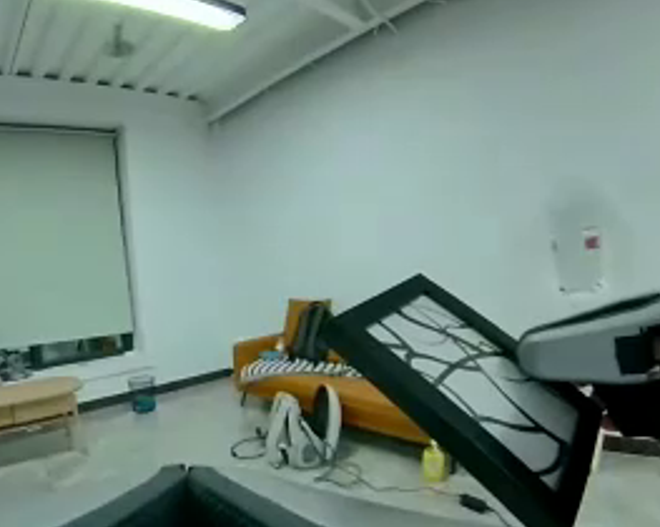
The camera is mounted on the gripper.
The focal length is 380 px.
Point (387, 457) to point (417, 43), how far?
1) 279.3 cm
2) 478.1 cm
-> 1) 279.3 cm
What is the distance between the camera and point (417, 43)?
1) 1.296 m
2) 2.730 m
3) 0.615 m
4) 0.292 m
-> 2) 2.730 m
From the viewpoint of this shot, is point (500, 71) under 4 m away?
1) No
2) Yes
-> 2) Yes
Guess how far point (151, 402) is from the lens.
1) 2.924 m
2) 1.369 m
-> 1) 2.924 m
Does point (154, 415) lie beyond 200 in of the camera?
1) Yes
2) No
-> 2) No
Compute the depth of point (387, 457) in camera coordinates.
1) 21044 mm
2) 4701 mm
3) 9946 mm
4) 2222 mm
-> 4) 2222 mm
